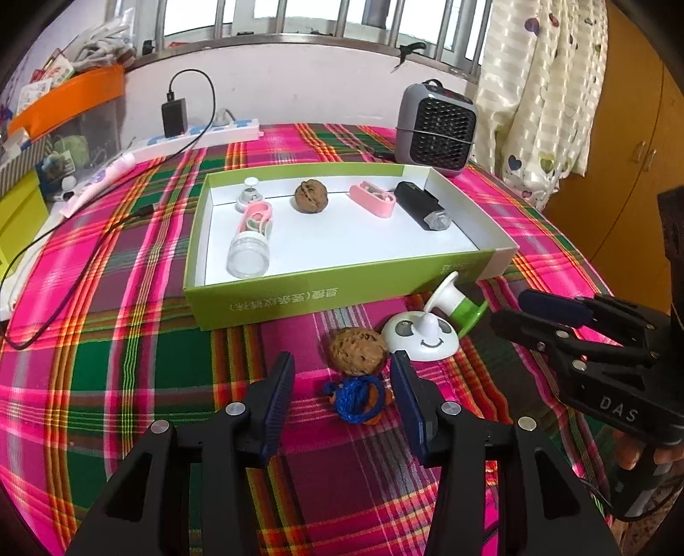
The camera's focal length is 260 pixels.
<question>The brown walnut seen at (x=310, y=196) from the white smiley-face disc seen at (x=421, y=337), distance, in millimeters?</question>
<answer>I get 147mm.</answer>
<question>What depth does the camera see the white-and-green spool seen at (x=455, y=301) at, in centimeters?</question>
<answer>It's 14.9cm away.</answer>
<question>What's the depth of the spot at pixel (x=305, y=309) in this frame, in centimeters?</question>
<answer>Roughly 15.0cm.</answer>
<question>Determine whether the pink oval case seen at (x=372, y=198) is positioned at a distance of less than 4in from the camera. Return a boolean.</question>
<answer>False</answer>
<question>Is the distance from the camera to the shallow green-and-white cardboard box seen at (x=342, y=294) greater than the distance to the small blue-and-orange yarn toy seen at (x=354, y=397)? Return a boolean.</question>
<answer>True</answer>
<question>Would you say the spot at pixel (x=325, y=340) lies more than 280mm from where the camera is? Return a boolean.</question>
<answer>False</answer>
